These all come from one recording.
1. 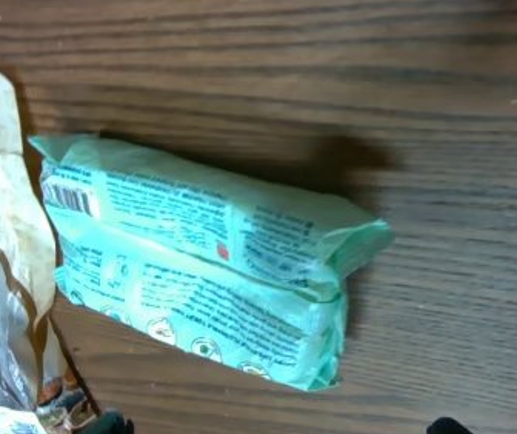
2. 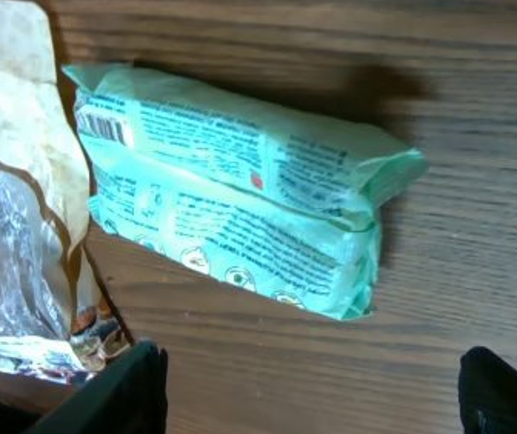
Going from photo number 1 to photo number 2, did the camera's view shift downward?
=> Yes
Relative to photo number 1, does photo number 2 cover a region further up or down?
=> Down
